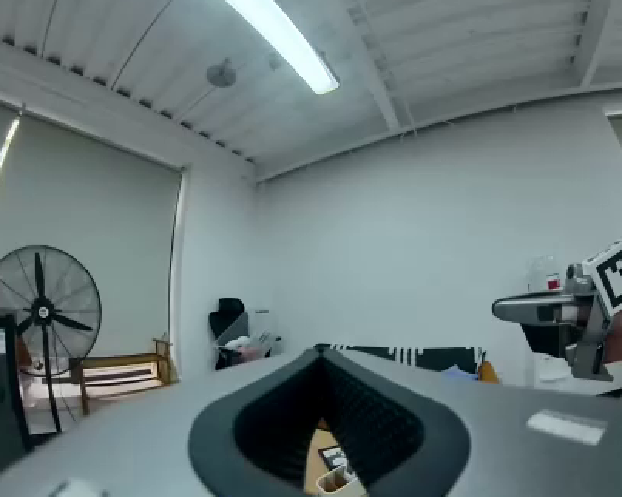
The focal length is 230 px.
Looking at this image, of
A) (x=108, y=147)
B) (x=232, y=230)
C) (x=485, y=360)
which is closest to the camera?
(x=485, y=360)

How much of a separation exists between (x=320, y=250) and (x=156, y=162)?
2013 mm

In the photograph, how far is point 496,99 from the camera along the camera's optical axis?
151.3 centimetres

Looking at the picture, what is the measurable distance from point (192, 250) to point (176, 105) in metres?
1.441

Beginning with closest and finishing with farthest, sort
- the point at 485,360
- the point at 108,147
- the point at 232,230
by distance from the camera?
the point at 485,360 < the point at 108,147 < the point at 232,230

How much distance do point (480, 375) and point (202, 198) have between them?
118.58 inches

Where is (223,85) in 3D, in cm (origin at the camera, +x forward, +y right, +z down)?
(129.0, -58.6, -106.7)

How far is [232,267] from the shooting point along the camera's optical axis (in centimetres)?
262.2

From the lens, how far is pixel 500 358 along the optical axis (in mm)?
1466

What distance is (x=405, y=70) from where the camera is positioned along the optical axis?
1537 millimetres

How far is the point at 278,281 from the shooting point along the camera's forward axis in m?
2.788

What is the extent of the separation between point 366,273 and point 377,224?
49.4 cm

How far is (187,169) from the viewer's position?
7.741ft

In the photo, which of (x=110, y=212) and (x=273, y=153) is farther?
(x=273, y=153)

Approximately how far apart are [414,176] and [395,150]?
36.9 cm

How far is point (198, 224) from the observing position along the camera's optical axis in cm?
233.9

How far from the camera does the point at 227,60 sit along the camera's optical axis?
1.211 meters

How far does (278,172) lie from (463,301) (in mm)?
2451

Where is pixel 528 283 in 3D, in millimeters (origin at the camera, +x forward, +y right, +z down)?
(1432, 1703, 296)

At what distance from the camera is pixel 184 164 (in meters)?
2.351

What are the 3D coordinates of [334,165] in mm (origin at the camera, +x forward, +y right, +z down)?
(2601, 267, -959)

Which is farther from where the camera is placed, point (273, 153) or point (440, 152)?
point (273, 153)
